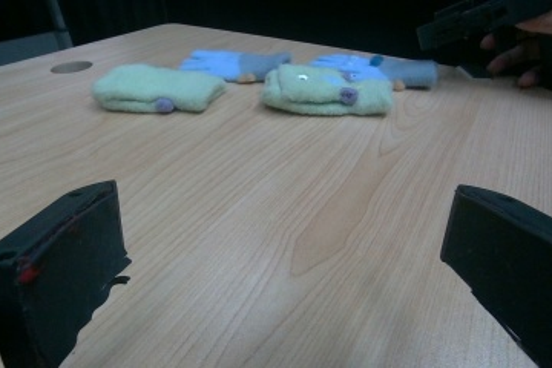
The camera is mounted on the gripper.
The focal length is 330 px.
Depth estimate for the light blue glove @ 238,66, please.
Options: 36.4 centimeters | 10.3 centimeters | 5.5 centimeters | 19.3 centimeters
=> 36.4 centimeters
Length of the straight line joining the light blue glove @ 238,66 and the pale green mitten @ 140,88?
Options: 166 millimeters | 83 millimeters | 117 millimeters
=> 117 millimeters
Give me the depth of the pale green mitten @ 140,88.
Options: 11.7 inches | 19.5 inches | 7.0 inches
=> 11.7 inches
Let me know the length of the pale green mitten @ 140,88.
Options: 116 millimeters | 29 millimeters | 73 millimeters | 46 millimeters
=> 116 millimeters
